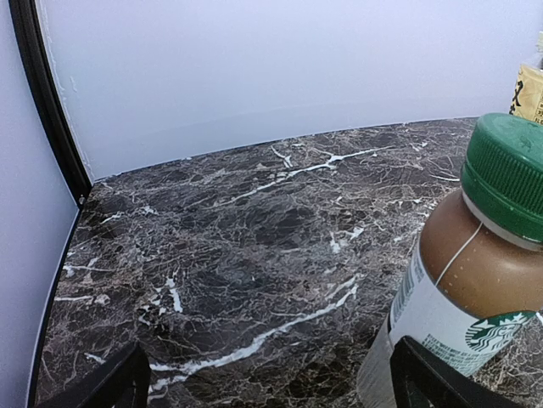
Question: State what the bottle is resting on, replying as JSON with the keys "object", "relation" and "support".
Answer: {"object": "bottle", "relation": "on", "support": "dark marble-patterned surface"}

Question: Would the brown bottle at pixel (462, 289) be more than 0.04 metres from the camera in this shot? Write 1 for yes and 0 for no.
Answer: 1

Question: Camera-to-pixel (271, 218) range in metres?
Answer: 0.297 metres.

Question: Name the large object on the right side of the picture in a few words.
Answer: A bottled coffee drink

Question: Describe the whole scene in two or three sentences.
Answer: A bottle of brown drink with a green cap and a Starbucks-style label stands on a dark marble-patterned surface with white veins. Pale, plain panels rise behind and to the left of the surface, with a black strip on the left. Dark gripper fingertips show at the bottom edge, and part of a yellowish item is visible at the right edge.

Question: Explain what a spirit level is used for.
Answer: A spirit level is used to check whether a surface is perfectly horizontal or vertical.

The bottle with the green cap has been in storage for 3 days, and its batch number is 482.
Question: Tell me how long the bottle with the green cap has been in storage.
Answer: The bottle has been in storage for 3 days.

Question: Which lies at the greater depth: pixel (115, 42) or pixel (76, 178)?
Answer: Pixel (76, 178).

